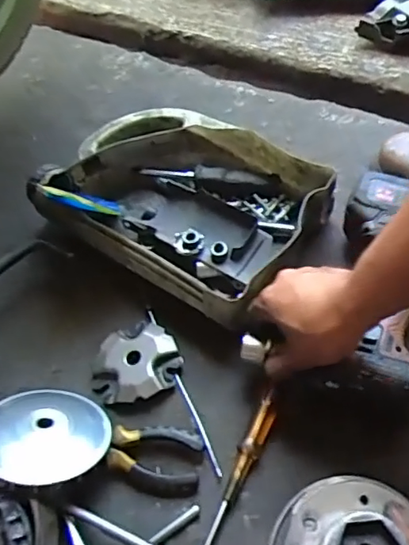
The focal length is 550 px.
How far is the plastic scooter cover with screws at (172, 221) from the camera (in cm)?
64.3
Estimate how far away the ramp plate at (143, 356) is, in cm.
56.3
